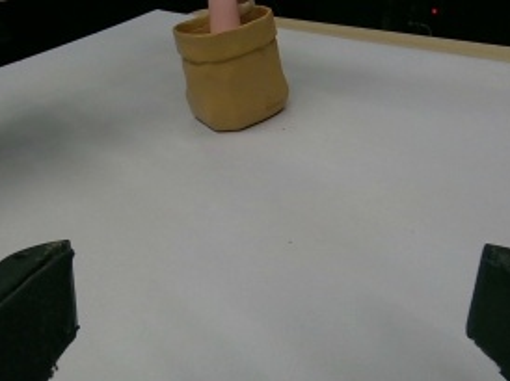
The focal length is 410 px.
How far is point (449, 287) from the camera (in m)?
0.184
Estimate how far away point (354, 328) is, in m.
0.177
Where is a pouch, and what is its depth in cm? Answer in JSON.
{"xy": [237, 69], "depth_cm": 29.8}
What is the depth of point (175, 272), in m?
0.221
